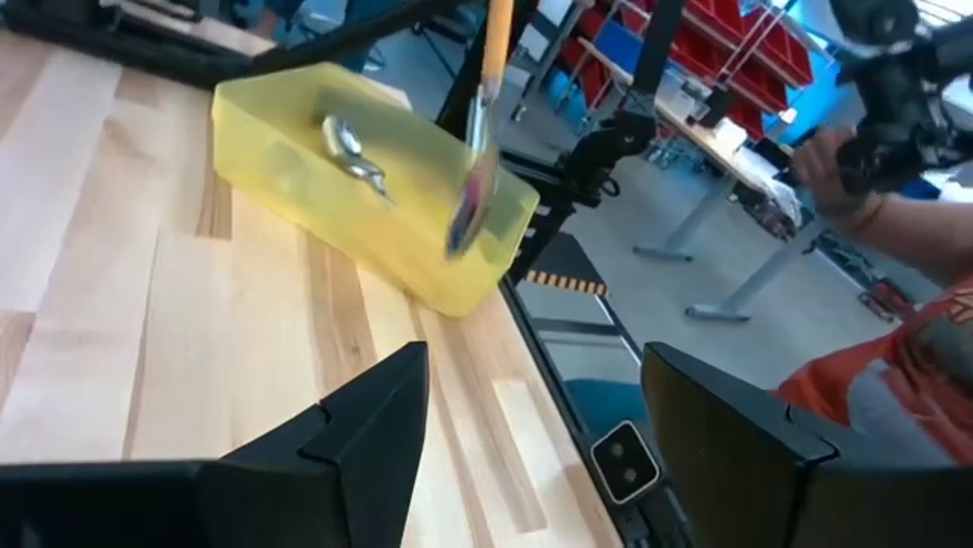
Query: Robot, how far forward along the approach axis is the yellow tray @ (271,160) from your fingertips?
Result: 274 mm in the pointing direction.
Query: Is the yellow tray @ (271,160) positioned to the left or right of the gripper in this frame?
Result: Easy: left.
